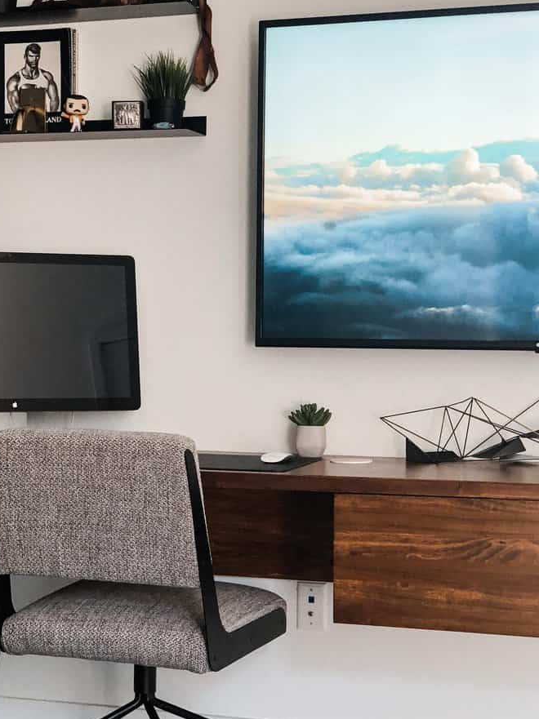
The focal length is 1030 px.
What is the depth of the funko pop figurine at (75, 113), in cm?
270.1
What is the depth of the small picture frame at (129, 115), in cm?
267.0
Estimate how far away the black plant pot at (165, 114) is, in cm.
262.1
